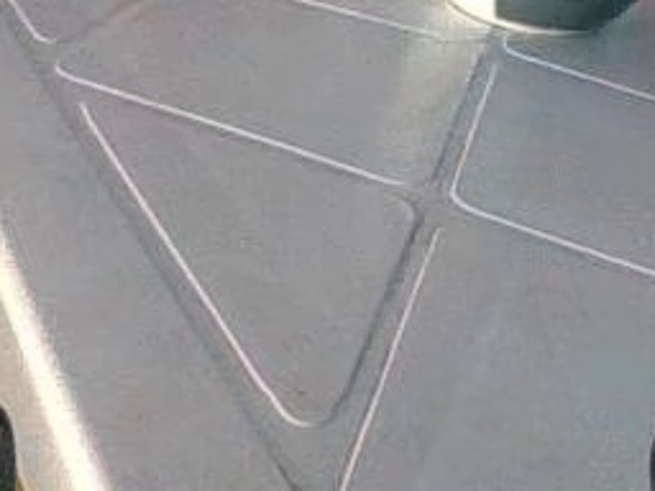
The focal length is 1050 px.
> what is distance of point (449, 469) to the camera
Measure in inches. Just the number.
5.9
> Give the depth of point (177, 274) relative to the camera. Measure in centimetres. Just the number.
18.0
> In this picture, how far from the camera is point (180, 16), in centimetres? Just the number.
28.7
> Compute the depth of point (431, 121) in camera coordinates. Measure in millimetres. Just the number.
263
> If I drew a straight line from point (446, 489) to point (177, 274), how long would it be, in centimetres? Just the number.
6.2
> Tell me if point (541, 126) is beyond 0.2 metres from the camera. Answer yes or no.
yes
